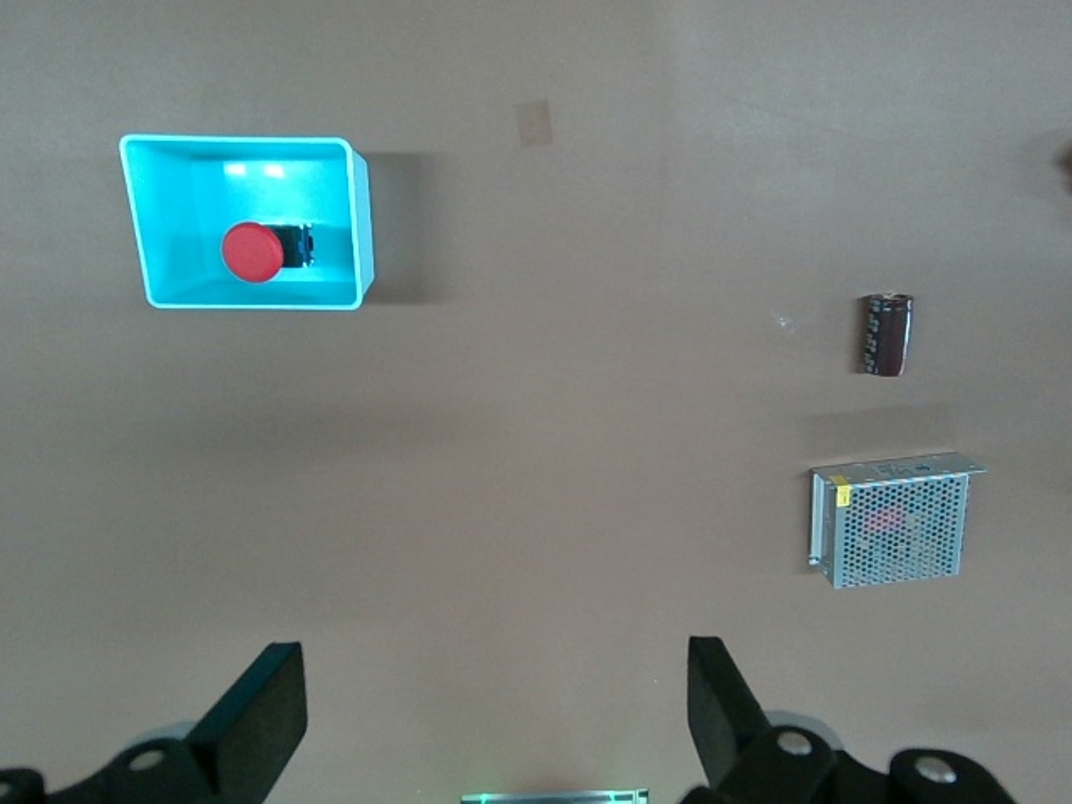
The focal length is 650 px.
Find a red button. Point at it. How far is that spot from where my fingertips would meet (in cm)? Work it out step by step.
Where the fingertips would meet: at (500, 654), depth ~ 16.4 cm
Red button: at (252, 243), depth ~ 40.9 cm
Ahead = object depth - fingertip depth = 40.9 - 16.4 = 24.5 cm
Right of the fingertips ~ -17.3 cm
Down from the fingertips ~ -16.7 cm
Distance = sqrt(ahead**2 + right**2 + down**2) = sqrt(24.5**2 + (-17.3)**2 + (-16.7)**2) = 34.3 cm
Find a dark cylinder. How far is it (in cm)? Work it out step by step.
Pixel: (888, 334)
Edges: (885, 376), (890, 294)
Span in the image = sqrt((890 - 885)**2 + (376 - 294)**2) = 82 px
Real span ~ 6.4 cm
Depth = focal length * real span / span in the image = 650 * 6.4 / 82 = 50.7 cm
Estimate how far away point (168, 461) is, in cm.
54.2
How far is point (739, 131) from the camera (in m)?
0.470
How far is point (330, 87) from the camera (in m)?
0.455
